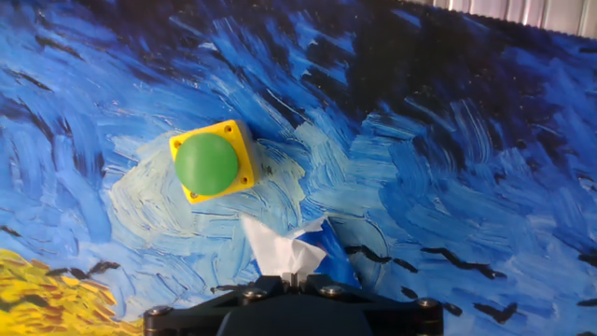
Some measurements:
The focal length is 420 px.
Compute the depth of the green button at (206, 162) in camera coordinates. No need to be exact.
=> The green button at (206, 162) sits about 39 cm away.
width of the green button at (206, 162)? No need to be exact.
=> Something like 6 cm.
